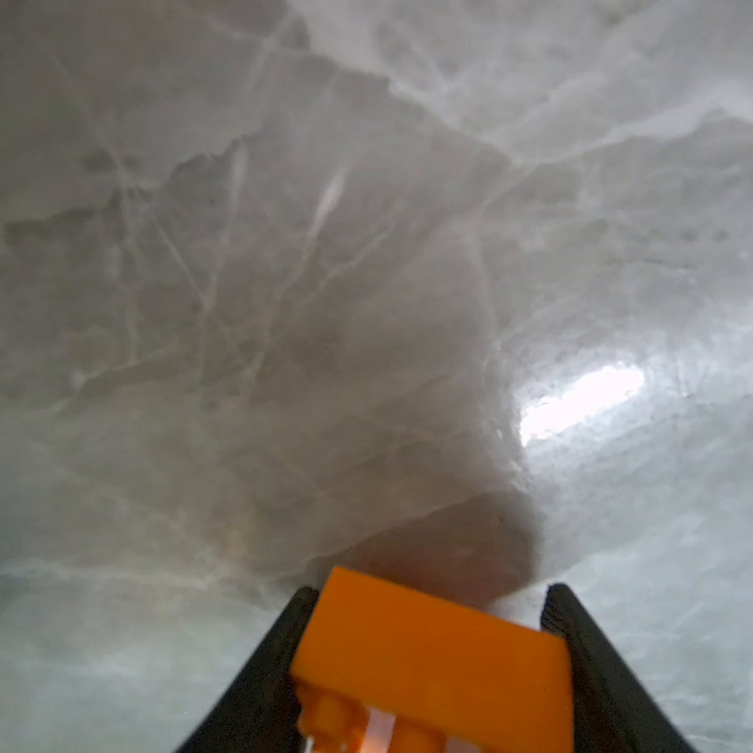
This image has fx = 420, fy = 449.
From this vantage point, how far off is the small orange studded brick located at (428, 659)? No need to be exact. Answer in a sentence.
In camera coordinates, the small orange studded brick located at (428, 659) has a depth of 7 cm.
